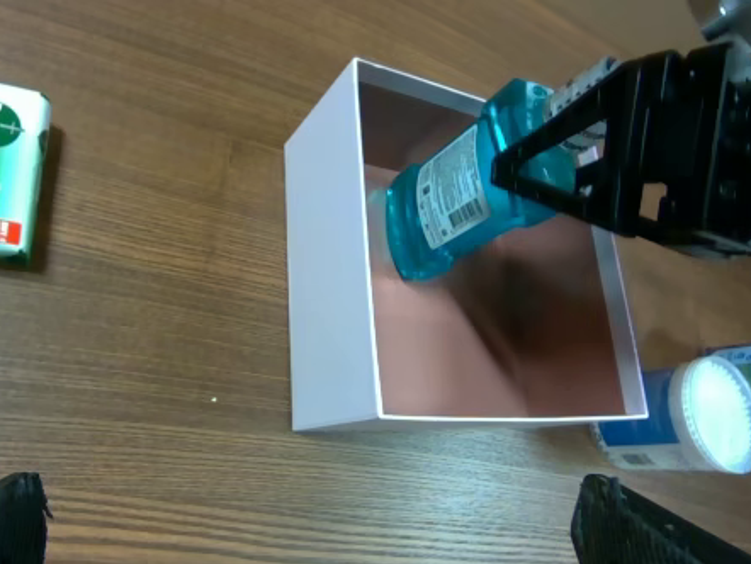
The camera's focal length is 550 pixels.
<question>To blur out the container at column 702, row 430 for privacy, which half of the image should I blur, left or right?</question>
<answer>Right</answer>
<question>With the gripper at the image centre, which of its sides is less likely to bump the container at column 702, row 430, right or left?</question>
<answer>Left</answer>
